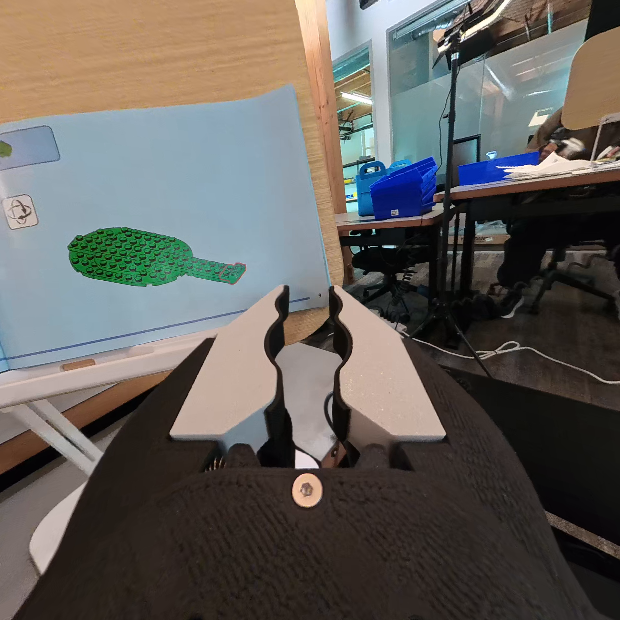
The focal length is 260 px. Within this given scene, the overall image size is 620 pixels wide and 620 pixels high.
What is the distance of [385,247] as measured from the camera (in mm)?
2035

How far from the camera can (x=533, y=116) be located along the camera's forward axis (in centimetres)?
242.2

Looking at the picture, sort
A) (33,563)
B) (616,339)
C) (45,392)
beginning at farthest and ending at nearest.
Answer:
(616,339) > (33,563) > (45,392)

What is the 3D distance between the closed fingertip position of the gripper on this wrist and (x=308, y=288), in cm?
0.6

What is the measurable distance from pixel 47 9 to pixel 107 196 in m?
0.098

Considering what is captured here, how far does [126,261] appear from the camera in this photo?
0.146 m

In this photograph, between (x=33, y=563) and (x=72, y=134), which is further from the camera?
(x=33, y=563)

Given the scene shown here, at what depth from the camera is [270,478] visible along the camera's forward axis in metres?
0.052

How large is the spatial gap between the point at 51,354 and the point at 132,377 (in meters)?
0.053

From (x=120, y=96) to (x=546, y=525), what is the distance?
9.17 inches

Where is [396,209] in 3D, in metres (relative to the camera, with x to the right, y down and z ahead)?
(0.481, -0.558, 1.442)

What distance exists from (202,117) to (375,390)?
16.8 cm

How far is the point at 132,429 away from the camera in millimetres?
65

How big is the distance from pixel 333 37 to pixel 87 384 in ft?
14.407

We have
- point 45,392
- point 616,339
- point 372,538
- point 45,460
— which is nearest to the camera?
point 372,538

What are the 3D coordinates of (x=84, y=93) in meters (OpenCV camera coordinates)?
(-0.120, -0.116, 0.139)

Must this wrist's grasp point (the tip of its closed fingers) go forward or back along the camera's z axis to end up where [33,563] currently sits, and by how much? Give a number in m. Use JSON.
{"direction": "forward", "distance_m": 0.057}

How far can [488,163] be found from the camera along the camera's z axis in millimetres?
1259

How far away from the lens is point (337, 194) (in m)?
2.490

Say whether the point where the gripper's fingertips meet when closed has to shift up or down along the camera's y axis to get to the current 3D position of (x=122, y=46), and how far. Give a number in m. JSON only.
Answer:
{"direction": "up", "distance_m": 0.128}

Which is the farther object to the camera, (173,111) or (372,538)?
(173,111)

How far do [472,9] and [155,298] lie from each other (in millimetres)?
1377

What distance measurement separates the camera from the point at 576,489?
0.184 metres

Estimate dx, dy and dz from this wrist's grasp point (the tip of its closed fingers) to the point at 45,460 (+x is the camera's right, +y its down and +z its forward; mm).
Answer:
(-321, 196, 163)

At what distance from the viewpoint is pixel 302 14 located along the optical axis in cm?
202.0

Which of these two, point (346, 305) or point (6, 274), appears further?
point (6, 274)

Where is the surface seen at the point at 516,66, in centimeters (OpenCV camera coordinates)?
(187.4, -220.8, 236.1)
